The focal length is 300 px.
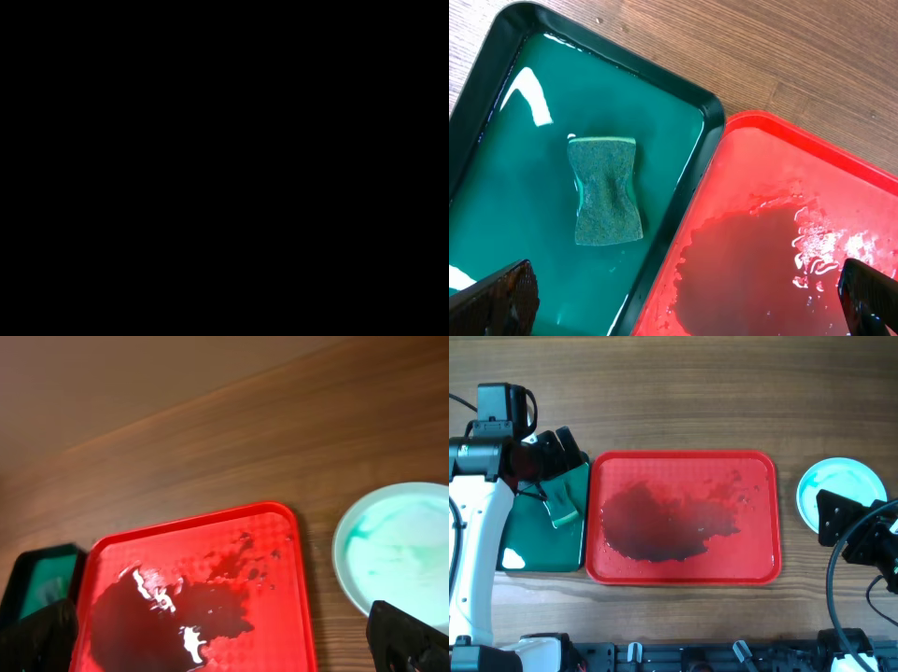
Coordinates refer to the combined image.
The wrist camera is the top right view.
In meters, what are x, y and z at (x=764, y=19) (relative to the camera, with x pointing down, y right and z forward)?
(-0.143, 0.088, 0.287)

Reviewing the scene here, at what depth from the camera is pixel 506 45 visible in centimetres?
24.4

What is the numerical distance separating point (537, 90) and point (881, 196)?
359 mm

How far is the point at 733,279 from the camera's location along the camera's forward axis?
30.3 cm

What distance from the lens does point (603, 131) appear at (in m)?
0.272

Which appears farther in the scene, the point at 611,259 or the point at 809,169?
the point at 809,169

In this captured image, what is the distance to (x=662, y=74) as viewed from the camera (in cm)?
25.0

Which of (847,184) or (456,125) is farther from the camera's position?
(847,184)

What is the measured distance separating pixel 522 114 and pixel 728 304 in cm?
26.3

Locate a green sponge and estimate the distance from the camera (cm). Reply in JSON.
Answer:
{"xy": [606, 190], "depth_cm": 25.2}

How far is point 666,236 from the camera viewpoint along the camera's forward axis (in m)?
0.275

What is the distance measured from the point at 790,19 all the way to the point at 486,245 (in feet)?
1.141

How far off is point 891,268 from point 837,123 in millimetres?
178

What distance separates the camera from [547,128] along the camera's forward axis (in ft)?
0.871

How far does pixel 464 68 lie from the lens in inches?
10.09

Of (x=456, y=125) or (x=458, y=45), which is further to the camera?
(x=458, y=45)

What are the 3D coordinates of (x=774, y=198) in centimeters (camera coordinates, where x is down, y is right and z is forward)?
(3.1, 10.2, 30.1)

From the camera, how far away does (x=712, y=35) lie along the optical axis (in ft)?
0.925
